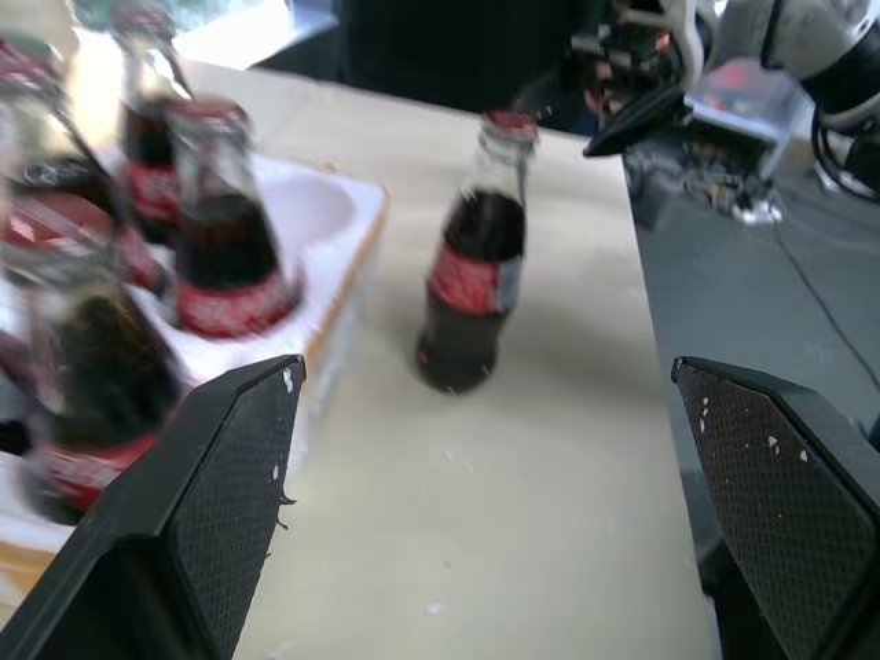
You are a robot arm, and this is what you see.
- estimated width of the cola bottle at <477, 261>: 1.8 in.
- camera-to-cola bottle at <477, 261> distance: 11.3 in.
